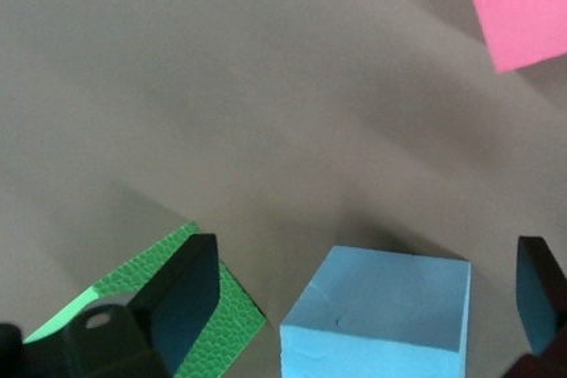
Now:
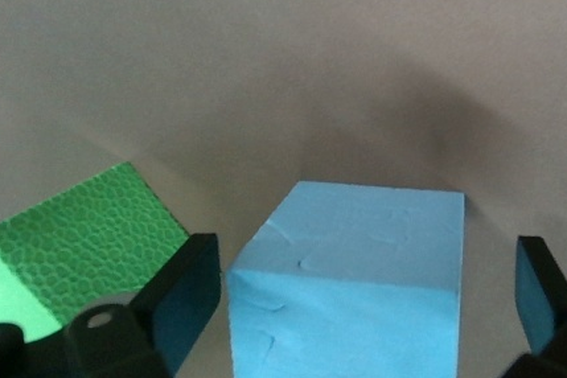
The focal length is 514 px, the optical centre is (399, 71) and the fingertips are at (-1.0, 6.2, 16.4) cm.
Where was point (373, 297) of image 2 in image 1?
[394, 353]
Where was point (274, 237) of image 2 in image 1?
[316, 297]
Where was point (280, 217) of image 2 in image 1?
[320, 279]
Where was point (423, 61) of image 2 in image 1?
[439, 153]
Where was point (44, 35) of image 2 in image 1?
[131, 117]
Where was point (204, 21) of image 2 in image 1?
[260, 112]
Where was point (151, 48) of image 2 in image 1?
[217, 131]
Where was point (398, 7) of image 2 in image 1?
[419, 109]
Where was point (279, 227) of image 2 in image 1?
[320, 289]
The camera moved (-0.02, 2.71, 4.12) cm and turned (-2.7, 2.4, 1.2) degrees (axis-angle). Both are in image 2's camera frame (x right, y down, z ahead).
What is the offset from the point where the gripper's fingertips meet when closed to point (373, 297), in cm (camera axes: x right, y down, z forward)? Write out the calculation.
Same point in image 1: (394, 353)
Lens distortion: small
Without the rotation = (394, 353) rotated by (2.7, -2.4, -1.2) degrees = (378, 323)
Disparity in y = 323 - 297 = 26 px
Pixels from centre = 323 - 71 = 252 px
Depth = (focal length * move down - pixels from centre * move ahead) / disparity = (514 * 2.71 - 252 * 4.12) / 26 = (1392.94 - 1038.24) / 26 = 354.7 / 26 = 13.6 cm
Right of the camera = (x - centre x) * depth / focal length = (373 - 399) * 13.6 / 514 = -0.7 cm
Down from the camera = (y - centre y) * depth / focal length = (297 - 71) * 13.6 / 514 = 6.0 cm
From the fingertips = (right, down, depth) - fingertips = (-0.7, 6.0, 13.6) - (-1.0, 6.2, 16.4) = (0.3, -0.2, -2.8) cm
Between the fingers? maybe
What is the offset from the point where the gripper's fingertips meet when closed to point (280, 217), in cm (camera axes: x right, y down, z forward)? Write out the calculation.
Same point in image 1: (320, 279)
Lens distortion: small
Without the rotation = (320, 279) rotated by (2.7, -2.4, -1.2) degrees = (304, 254)
Disparity in y = 254 - 217 = 37 px
Pixels from centre = 254 - 71 = 183 px
Depth = (focal length * move down - pixels from centre * move ahead) / disparity = (514 * 2.71 - 183 * 4.12) / 37 = (1392.94 - 753.96) / 37 = 638.98 / 37 = 17.3 cm
Right of the camera = (x - centre x) * depth / focal length = (280 - 399) * 17.3 / 514 = -4.0 cm
Down from the camera = (y - centre y) * depth / focal length = (217 - 71) * 17.3 / 514 = 4.9 cm
From the fingertips = (right, down, depth) - fingertips = (-4.0, 4.9, 17.3) - (-1.0, 6.2, 16.4) = (-3.0, -1.3, 0.9) cm
Between the fingers? maybe
